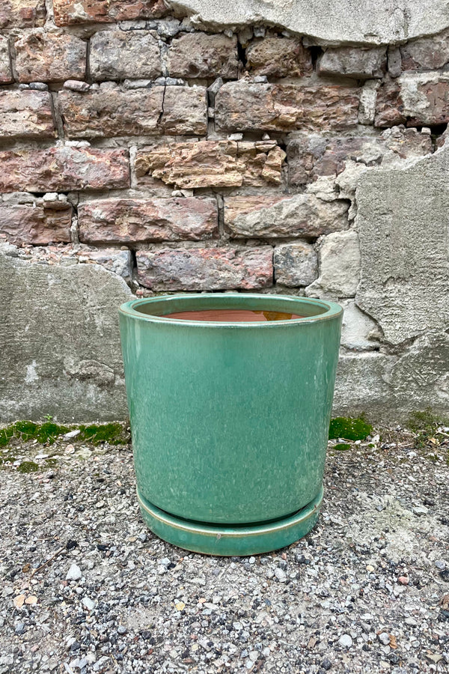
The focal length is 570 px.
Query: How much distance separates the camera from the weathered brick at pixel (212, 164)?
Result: 784 millimeters
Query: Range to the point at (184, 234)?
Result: 799 millimeters
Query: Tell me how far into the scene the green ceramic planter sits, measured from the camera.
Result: 549 millimeters
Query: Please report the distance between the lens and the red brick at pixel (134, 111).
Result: 771 millimeters
